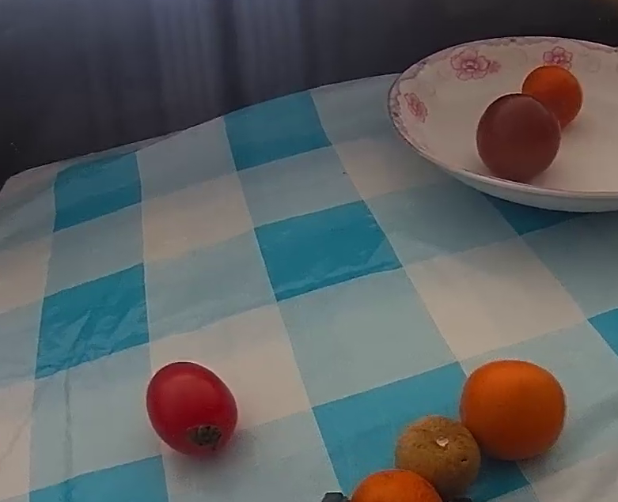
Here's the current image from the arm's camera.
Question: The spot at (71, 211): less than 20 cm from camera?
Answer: Nope.

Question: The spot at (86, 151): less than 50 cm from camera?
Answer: Yep.

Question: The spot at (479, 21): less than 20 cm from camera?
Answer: Nope.

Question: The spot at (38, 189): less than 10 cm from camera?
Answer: Nope.

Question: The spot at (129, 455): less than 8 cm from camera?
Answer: Nope.

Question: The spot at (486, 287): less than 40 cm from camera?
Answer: Yep.

